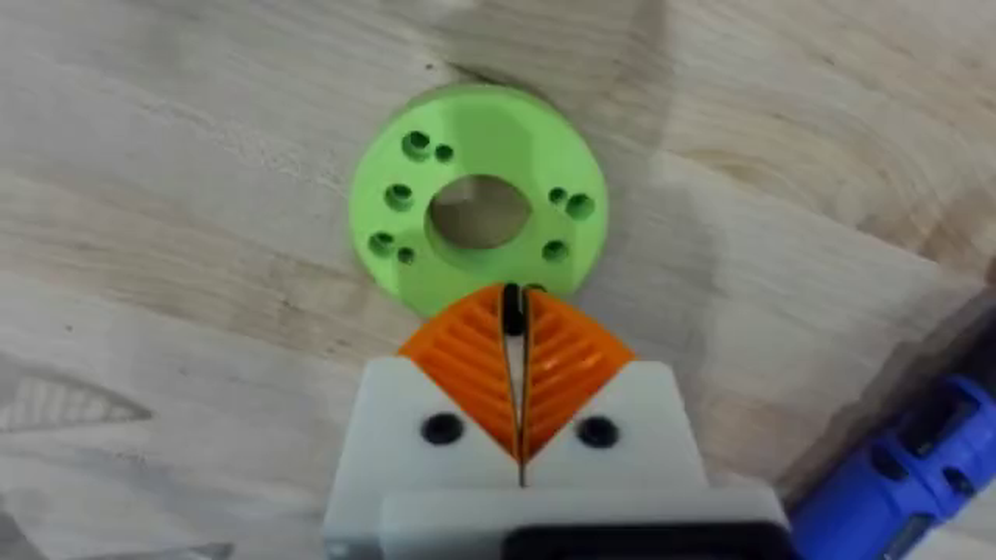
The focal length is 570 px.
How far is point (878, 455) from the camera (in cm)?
25.9
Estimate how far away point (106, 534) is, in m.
0.30
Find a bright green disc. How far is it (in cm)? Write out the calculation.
Pixel: (478, 129)
Endpoints: (350, 214), (601, 176)
Size in the image = sqrt((601 - 350)^2 + (214 - 176)^2) = 254 px
Actual size: about 8.4 cm
Depth = focal length * actual size / size in the image = 570 * 8.4 / 254 = 18.9 cm
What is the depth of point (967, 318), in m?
0.25
